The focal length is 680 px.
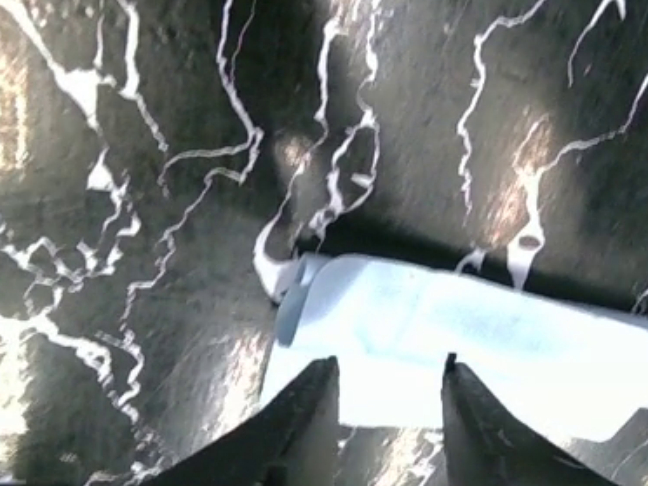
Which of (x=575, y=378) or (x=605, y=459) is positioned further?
(x=605, y=459)

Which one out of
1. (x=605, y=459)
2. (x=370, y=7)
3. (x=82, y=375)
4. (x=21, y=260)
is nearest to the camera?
(x=370, y=7)

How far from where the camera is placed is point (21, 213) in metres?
0.156

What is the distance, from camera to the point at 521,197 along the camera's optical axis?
0.573ft

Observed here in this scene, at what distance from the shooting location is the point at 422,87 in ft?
0.504

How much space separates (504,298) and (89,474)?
133 millimetres

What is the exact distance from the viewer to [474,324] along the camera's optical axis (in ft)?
0.590

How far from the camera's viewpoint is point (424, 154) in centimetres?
16.3

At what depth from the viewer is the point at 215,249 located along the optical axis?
169 mm

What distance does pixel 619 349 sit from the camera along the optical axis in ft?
0.639

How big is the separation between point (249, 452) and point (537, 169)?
11.2cm

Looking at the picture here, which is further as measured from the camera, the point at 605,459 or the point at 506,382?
the point at 605,459

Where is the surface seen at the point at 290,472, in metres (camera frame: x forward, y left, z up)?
(0.083, 0.004, -0.028)

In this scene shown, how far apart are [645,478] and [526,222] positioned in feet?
0.509

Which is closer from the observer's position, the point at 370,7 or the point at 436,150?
the point at 370,7

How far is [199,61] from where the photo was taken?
0.144 metres

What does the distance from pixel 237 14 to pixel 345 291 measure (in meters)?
0.069

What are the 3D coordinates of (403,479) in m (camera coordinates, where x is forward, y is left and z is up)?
(0.235, -0.028, -0.084)

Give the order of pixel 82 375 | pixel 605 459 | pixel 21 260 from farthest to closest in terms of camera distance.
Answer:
pixel 605 459 > pixel 82 375 > pixel 21 260

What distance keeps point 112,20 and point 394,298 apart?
0.290 ft

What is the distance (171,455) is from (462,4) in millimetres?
151

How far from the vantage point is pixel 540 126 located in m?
0.164

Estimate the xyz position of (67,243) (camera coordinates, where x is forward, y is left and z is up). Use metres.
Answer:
(0.162, 0.058, 0.000)
